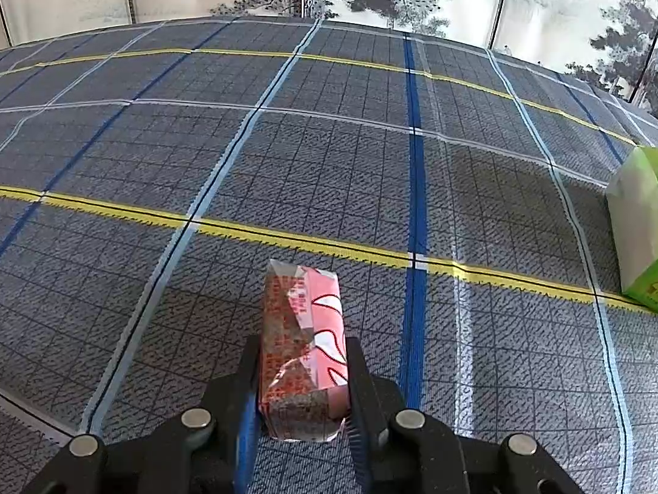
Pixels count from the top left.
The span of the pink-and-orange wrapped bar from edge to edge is 2.3 centimeters.
